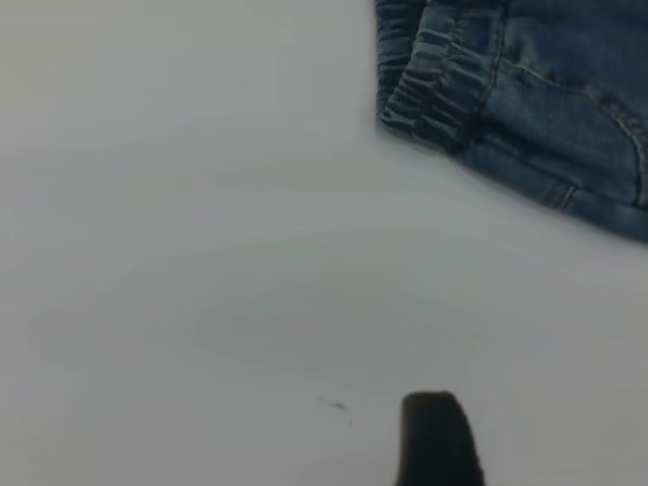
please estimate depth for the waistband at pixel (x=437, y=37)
458 millimeters.

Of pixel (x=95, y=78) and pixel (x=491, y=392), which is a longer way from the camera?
Pixel (x=95, y=78).

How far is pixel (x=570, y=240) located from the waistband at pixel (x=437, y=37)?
117 millimeters.

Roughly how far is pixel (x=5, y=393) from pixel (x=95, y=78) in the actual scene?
169 millimeters.

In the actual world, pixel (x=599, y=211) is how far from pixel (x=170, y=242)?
199 millimeters.

